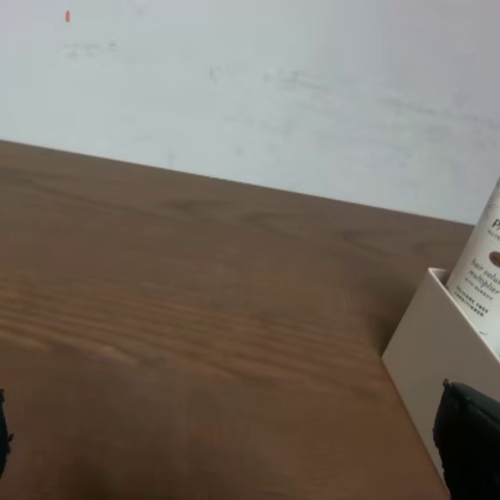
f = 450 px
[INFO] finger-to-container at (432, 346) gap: 258 millimeters.
